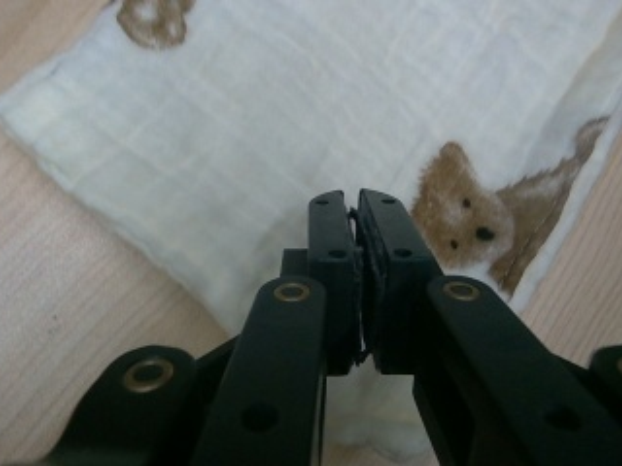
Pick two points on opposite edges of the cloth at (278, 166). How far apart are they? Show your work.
Actual size ~ 16.9 cm
Endpoints: (41, 166), (603, 166)
Apparent size = 603 - 41 = 562 px
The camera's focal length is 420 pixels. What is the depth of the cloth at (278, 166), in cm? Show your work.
Depth = focal length * actual size / apparent size = 420 * 16.9 / 562 = 12.6 cm
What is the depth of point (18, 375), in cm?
10.0
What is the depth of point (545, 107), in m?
0.14
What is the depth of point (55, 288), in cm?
10.6
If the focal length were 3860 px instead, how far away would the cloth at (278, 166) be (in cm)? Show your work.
Depth = focal length * actual size / apparent size = 3860 * 16.9 / 562 = 116.1 cm
